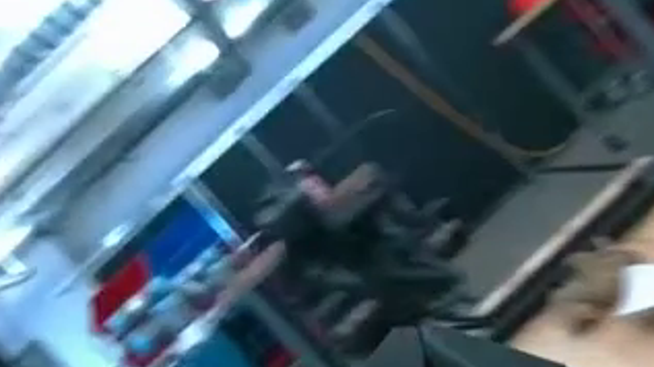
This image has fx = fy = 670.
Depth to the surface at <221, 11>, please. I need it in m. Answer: about 4.449 metres
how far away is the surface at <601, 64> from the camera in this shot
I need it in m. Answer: about 4.405 metres
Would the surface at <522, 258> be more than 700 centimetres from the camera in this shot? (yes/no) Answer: no
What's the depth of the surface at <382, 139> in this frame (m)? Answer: about 4.700 metres
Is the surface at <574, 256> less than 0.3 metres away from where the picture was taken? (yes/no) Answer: no
